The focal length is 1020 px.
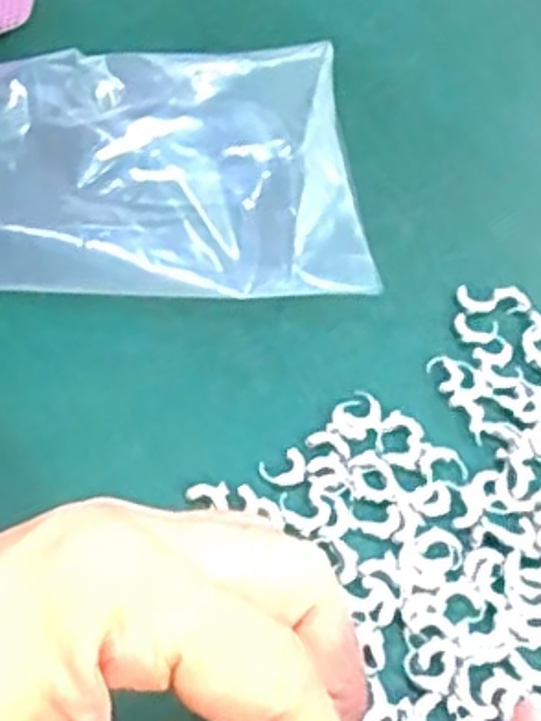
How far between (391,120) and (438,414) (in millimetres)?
164

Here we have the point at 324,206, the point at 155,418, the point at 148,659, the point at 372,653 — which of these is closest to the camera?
the point at 148,659

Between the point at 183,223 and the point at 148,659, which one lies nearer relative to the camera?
the point at 148,659

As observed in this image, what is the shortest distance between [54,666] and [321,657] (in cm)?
5.7

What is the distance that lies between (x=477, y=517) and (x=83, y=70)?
0.246m

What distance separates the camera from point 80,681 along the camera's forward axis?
182 millimetres

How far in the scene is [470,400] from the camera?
1.198ft

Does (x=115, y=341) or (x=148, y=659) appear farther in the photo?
(x=115, y=341)

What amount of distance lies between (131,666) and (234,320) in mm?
200

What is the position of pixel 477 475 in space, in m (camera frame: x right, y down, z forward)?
(0.066, 0.036, 0.345)

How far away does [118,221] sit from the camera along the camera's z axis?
0.368 m

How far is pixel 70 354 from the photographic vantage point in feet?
1.153

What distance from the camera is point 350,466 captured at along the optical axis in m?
0.339

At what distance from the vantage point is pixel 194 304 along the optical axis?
1.215 feet

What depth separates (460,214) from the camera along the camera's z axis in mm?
431

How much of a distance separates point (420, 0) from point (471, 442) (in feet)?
0.904

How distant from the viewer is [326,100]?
1.369ft

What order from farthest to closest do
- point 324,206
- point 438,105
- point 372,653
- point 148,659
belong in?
point 438,105, point 324,206, point 372,653, point 148,659

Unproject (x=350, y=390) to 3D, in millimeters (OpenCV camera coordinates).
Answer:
(27, 10, 360)

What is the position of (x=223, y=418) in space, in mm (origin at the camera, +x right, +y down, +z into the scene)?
(-16, 19, 343)

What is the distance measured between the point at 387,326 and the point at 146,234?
9.5cm

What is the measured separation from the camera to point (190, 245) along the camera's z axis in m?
0.372

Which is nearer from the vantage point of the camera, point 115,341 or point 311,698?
point 311,698
